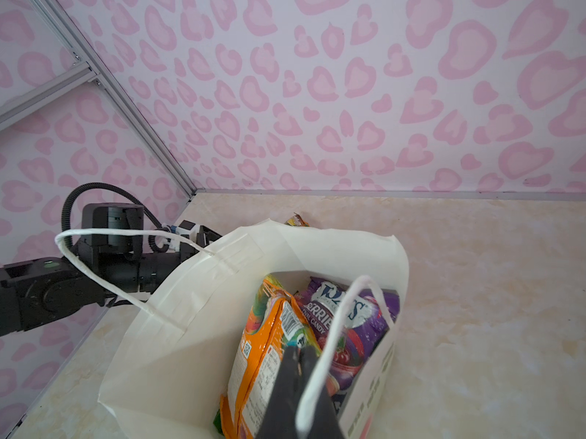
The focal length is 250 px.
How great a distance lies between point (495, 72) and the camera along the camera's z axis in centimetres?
36.6

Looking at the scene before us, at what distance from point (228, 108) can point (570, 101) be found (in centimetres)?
62.1

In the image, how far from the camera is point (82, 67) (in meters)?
0.60

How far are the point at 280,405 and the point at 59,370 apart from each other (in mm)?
813

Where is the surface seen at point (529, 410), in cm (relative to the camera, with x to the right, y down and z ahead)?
(27.6, 20.9, 28.1)

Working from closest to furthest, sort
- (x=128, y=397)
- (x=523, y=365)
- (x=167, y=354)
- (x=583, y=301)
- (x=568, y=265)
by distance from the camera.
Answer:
(x=128, y=397) < (x=167, y=354) < (x=523, y=365) < (x=583, y=301) < (x=568, y=265)

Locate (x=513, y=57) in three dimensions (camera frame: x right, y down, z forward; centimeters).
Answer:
(31.5, -21.6, 34.7)

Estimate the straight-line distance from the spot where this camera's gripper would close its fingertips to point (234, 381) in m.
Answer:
0.20

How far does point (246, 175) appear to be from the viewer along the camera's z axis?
745mm

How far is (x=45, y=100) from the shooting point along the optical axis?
0.54 m

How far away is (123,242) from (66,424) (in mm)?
410

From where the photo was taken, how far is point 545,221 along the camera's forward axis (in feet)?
1.34

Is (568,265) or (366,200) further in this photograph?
(366,200)

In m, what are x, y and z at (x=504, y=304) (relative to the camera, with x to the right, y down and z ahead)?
(0.310, 0.116, 0.355)

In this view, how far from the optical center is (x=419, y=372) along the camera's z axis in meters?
0.34

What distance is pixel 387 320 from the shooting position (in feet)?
0.60

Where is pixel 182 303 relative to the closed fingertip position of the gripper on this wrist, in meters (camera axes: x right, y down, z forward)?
(-0.107, 0.023, 0.139)

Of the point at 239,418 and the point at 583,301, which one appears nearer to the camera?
the point at 239,418

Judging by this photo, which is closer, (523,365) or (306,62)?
(523,365)

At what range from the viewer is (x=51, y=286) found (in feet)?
0.90

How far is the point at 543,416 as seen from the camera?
10.81 inches

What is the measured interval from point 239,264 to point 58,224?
628mm

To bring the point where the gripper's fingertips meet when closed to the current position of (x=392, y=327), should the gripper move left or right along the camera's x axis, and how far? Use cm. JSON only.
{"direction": "right", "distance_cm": 7.2}

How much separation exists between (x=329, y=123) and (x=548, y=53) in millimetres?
335

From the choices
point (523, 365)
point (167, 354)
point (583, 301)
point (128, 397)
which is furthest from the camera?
point (583, 301)

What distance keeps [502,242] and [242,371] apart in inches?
17.71

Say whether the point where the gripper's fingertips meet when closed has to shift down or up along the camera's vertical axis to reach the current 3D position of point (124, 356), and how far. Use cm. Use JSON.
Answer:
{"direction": "down", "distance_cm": 5.5}
